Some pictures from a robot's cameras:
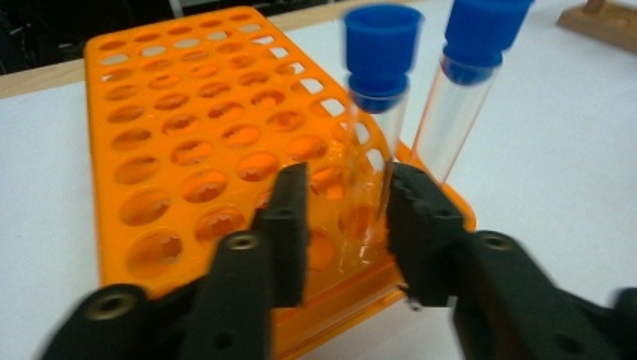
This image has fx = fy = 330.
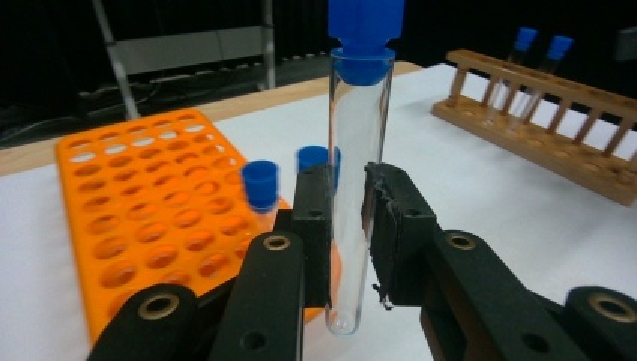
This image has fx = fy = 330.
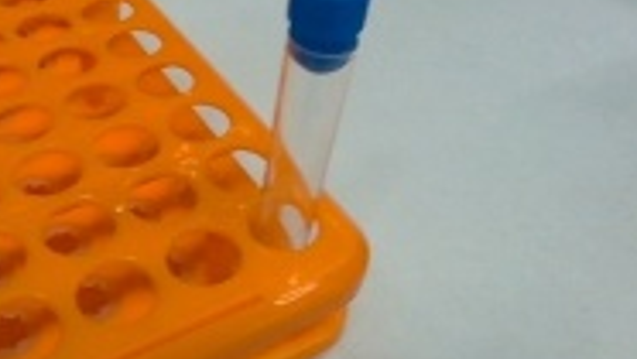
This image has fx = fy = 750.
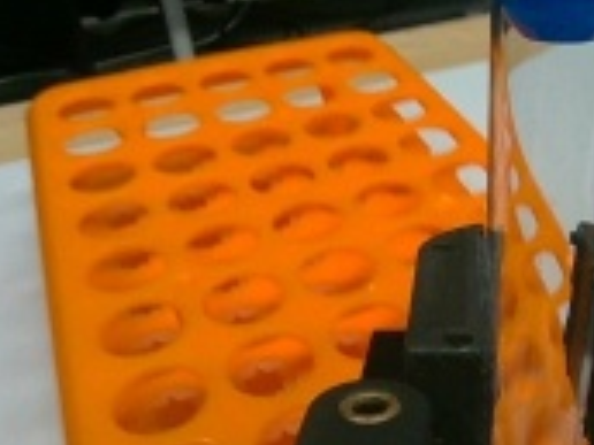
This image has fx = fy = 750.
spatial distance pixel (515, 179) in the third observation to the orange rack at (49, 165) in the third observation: 6.7 inches.
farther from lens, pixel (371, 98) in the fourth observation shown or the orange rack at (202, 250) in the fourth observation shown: Pixel (371, 98) in the fourth observation shown.
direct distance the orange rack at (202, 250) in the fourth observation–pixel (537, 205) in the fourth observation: 5.5 inches.
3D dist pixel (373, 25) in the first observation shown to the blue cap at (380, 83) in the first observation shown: 0.5 inches.
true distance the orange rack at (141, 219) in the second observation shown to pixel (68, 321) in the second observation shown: 3.0 inches.
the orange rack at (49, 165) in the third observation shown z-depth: 7.7 inches.
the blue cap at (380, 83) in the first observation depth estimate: 2.8 inches.
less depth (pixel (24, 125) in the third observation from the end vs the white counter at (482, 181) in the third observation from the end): The white counter at (482, 181) in the third observation from the end.
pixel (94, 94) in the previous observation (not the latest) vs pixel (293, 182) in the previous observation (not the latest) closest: Pixel (293, 182) in the previous observation (not the latest).
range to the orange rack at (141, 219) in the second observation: 8.2 inches.
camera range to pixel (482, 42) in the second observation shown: 42.8 inches.
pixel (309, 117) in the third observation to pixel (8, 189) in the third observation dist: 3.2 inches.
